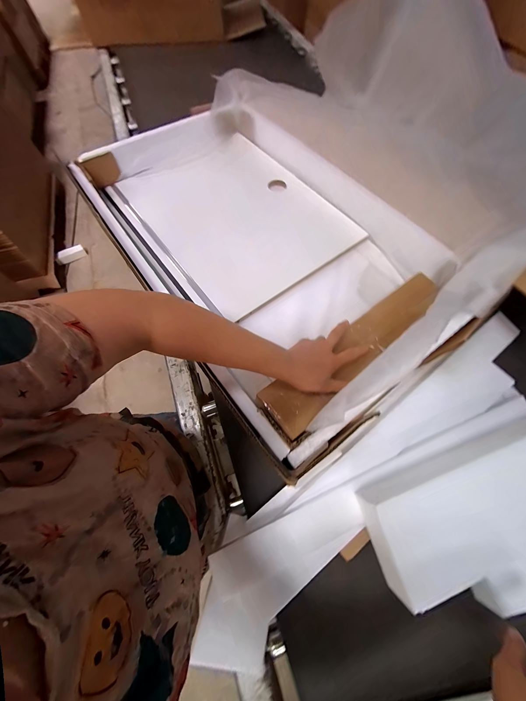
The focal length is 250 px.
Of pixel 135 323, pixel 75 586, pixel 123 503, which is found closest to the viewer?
pixel 75 586

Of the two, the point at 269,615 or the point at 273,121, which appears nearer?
the point at 269,615

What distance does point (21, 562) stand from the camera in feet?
0.44

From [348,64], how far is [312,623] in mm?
1618

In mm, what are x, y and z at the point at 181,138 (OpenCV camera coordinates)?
(-234, -608, 718)

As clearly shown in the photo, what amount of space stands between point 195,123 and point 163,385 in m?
1.22

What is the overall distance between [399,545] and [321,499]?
0.420ft

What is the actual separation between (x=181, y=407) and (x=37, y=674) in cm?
44.2

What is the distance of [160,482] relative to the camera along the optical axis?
0.25 meters

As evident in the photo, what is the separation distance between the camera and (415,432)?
501 millimetres

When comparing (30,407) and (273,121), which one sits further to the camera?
(273,121)

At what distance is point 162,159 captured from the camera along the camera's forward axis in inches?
28.11

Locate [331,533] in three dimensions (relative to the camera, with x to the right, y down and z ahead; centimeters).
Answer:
(11.3, 30.2, 41.4)

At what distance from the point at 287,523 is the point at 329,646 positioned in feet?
0.76

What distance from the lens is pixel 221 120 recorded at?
0.73m

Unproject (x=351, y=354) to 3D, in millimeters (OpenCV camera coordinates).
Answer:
(141, 7, 400)

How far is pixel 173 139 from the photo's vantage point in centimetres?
71.3

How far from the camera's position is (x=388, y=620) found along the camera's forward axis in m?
0.42

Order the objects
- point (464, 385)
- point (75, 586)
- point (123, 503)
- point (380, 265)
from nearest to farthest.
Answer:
point (75, 586), point (123, 503), point (464, 385), point (380, 265)

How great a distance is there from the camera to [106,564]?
17.9 centimetres

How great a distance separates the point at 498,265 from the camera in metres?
0.41

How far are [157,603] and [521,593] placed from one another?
0.53 meters

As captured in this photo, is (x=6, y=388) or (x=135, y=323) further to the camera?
(x=135, y=323)
